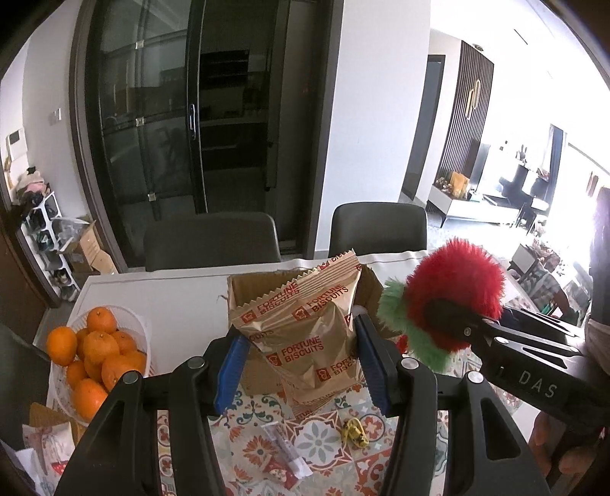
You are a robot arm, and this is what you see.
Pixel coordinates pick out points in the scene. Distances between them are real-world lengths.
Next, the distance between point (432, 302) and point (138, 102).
1.551 meters
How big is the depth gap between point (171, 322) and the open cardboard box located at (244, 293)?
0.059 meters
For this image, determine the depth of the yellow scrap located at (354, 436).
0.282 meters
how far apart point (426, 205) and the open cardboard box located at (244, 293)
2.931 meters
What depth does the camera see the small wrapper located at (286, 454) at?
0.257 meters
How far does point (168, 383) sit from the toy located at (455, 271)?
0.154 meters
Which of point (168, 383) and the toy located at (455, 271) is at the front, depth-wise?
point (168, 383)
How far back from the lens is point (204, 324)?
0.446 meters
